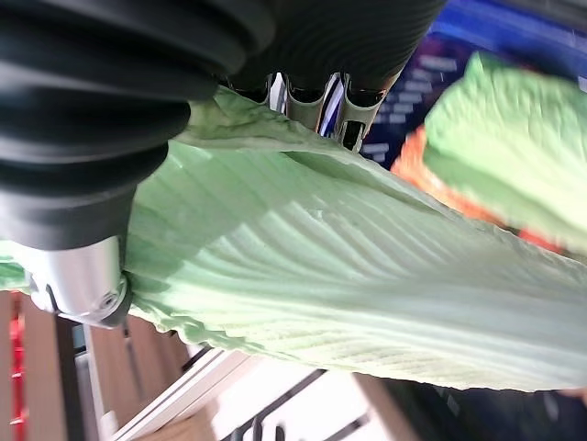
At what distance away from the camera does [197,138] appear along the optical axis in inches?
3.39

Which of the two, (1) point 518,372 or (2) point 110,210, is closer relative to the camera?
(2) point 110,210

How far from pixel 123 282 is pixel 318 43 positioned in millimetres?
86

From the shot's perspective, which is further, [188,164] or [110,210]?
[188,164]

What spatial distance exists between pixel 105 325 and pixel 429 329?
106 millimetres

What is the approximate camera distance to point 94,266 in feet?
0.24

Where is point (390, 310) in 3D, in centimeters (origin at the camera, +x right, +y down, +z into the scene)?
(3.7, 2.6, 9.8)

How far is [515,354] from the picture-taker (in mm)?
102

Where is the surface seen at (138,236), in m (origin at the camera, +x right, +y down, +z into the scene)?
(-0.045, 0.001, 0.093)

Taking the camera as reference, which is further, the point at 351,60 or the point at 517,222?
the point at 517,222

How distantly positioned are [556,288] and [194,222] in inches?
5.21

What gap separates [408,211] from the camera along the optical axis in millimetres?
102

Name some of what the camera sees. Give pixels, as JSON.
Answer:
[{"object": "ribbed leaf", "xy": [348, 275]}]

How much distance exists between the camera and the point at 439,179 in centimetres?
35.7

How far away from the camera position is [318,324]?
0.325ft

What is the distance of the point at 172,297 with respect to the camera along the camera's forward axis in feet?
0.31

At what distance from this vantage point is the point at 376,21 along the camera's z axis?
0.217ft
